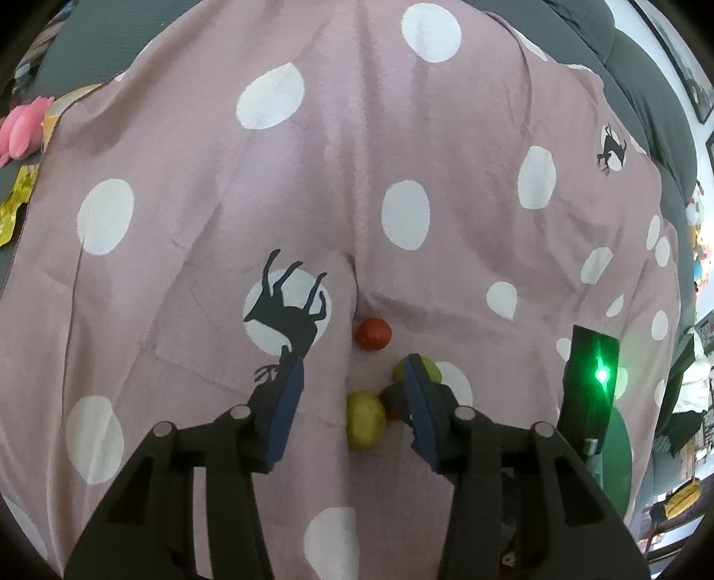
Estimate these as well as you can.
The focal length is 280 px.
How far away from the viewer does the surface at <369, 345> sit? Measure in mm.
227
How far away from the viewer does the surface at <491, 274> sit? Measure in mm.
331
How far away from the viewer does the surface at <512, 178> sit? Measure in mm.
240
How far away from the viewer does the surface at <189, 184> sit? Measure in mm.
182
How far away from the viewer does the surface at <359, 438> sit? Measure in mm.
161
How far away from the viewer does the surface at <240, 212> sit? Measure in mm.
196
